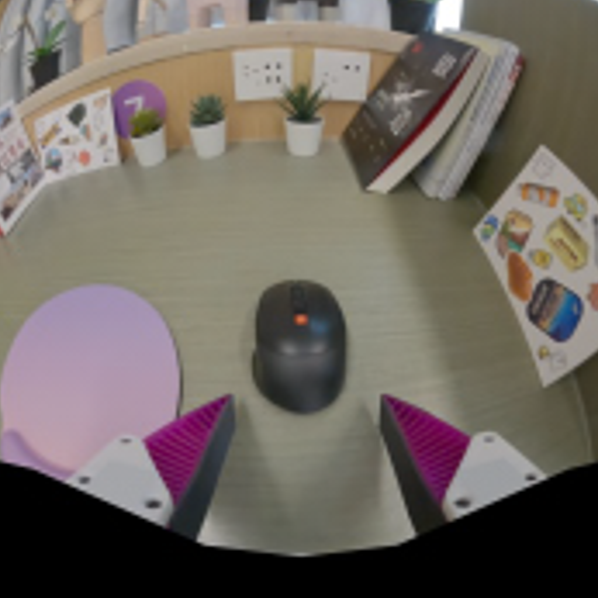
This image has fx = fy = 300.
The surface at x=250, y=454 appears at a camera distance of 18.4 centimeters.
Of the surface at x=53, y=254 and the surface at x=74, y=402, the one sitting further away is the surface at x=53, y=254.
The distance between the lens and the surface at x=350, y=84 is 38.2 centimeters.
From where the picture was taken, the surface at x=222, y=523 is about 15.2 centimeters away.
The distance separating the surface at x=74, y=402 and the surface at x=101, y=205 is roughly 29.7 centimeters.
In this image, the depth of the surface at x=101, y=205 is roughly 35.8 centimeters.
